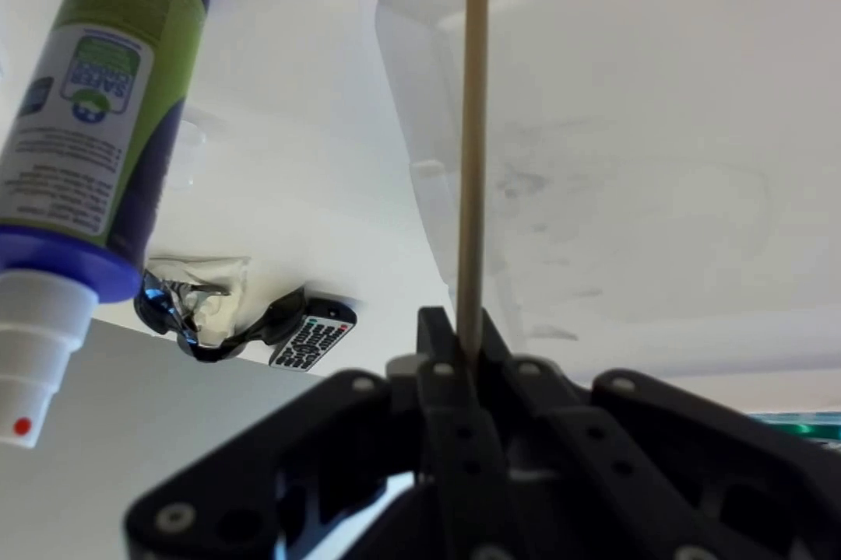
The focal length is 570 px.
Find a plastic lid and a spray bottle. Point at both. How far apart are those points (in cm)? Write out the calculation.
Plastic lid: at (43, 302), depth ≈ 16.6 cm
Spray bottle: at (64, 224), depth ≈ 16.4 cm
Difference across the image ≈ 2.4 cm
Depth difference = 16.6 - 16.4 = 0.2 cm
Distance = √(difference across the image² + depth difference²) = √(2.4² + 0.2²) = 2.4 cm
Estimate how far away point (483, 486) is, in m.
0.08
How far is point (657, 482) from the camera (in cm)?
8.5
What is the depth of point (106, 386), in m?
1.69
